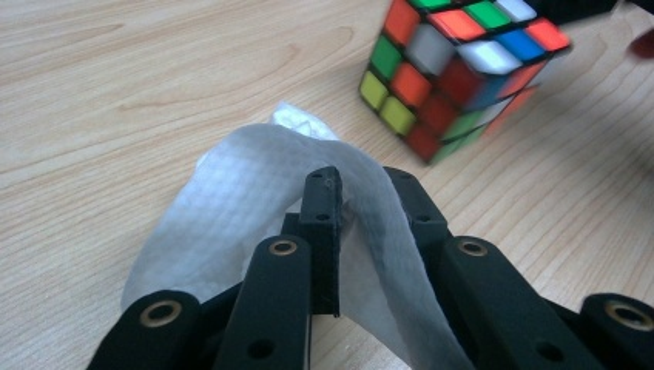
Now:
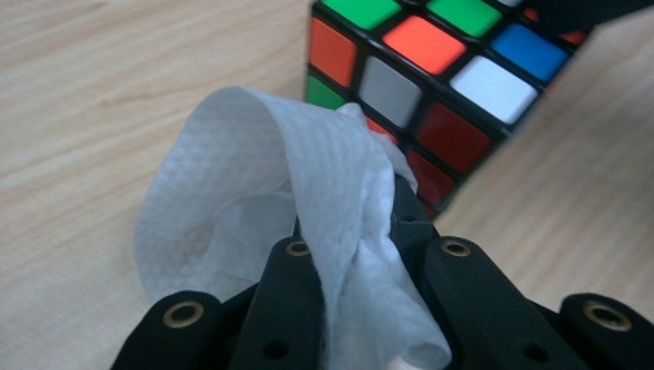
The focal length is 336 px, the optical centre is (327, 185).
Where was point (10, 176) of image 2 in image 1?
[41, 163]
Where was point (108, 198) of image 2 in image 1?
[124, 184]
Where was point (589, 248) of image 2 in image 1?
[518, 241]
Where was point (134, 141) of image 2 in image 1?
[147, 139]
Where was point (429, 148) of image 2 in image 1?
moved
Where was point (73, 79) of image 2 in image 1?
[95, 86]
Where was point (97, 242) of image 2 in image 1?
[115, 219]
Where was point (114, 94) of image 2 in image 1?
[130, 101]
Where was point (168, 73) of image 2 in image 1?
[177, 85]
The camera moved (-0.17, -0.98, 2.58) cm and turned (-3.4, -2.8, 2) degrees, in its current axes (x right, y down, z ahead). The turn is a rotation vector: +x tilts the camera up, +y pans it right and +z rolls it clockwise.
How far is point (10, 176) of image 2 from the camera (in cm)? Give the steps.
In image 1: (41, 163)
Lens distortion: small
Corrected for the turn = (41, 163) rotated by (3.4, 2.8, -2) degrees = (66, 154)
Parallax in x = 66 − 10 = 56 px
Pixels from centre = 66 − 327 = -261 px
Depth = (focal length × move right − pixels from centre × move ahead) ÷ parallax = (336 × (-0.17) − (-261) × 2.58) ÷ 56 = (-57.12 − (-673.38)) ÷ 56 = 616.26 ÷ 56 = 11.0 cm
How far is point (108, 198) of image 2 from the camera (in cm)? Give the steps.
In image 1: (124, 184)
Lens distortion: small
Corrected for the turn = (124, 184) rotated by (3.4, 2.8, -2) degrees = (145, 171)
Parallax in x = 145 − 108 = 37 px
Pixels from centre = 145 − 327 = -182 px
Depth = (focal length × move right − pixels from centre × move ahead) ÷ parallax = (336 × (-0.17) − (-182) × 2.58) ÷ 37 = (-57.12 − (-469.56)) ÷ 37 = 412.44 ÷ 37 = 11.1 cm
